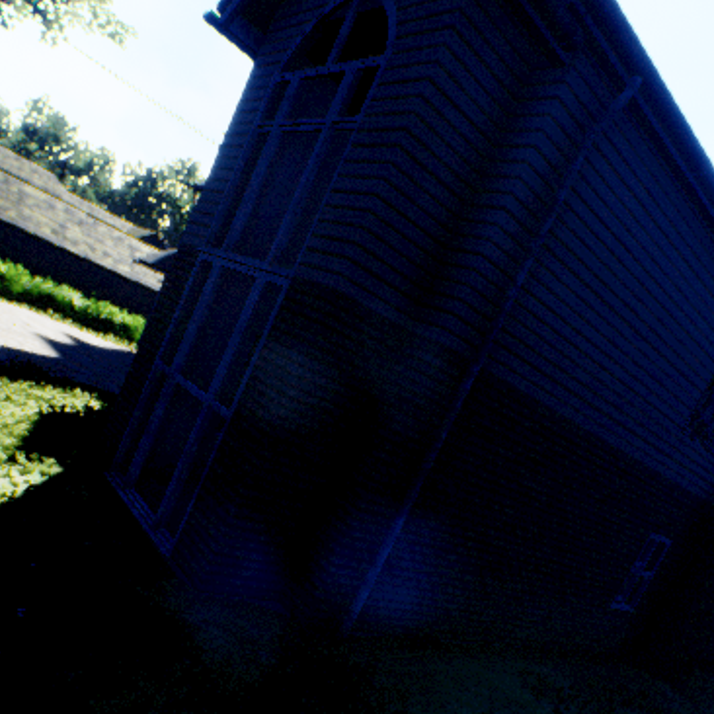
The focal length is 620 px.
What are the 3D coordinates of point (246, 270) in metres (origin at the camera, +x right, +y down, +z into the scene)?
(-1.37, -1.03, 7.93)

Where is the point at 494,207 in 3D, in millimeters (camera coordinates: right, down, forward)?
(1420, -1513, 6963)

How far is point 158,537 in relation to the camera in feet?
24.0

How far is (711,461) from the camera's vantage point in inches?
466

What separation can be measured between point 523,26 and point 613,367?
14.6ft

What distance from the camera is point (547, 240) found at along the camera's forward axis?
740 centimetres

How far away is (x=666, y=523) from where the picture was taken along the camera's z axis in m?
11.5

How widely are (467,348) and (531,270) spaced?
3.84 ft

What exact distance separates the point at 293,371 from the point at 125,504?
11.2 ft

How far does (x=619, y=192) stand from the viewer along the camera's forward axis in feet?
26.0

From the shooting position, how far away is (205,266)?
9.11 m

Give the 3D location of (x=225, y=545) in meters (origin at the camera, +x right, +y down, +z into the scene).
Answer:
(-1.43, 2.03, 6.45)

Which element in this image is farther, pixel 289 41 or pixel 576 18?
pixel 289 41

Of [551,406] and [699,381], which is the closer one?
[551,406]

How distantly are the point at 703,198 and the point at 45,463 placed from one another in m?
9.46

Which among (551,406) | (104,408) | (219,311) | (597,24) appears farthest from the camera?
(104,408)

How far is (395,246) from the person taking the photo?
269 inches

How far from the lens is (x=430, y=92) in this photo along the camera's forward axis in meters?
6.62

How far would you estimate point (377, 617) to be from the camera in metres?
7.42

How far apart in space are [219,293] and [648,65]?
6.21 metres

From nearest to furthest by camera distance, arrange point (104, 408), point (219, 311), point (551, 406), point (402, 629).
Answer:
point (402, 629), point (551, 406), point (219, 311), point (104, 408)

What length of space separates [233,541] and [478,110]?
5209 millimetres
